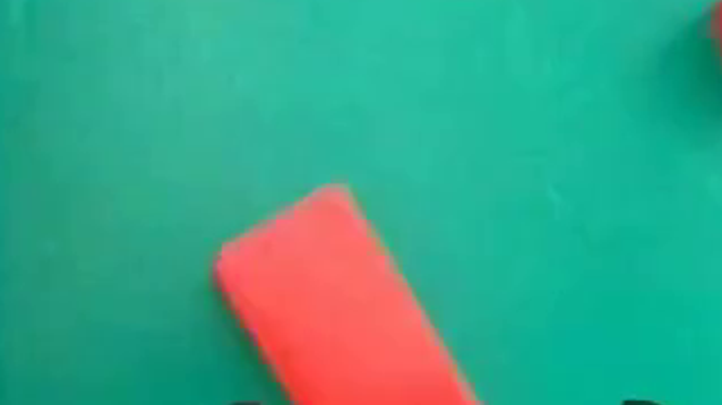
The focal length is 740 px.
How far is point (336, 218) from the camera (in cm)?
13.5
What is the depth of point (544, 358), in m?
0.165
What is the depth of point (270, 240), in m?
0.133
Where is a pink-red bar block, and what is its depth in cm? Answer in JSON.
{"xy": [313, 286], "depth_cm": 13.2}
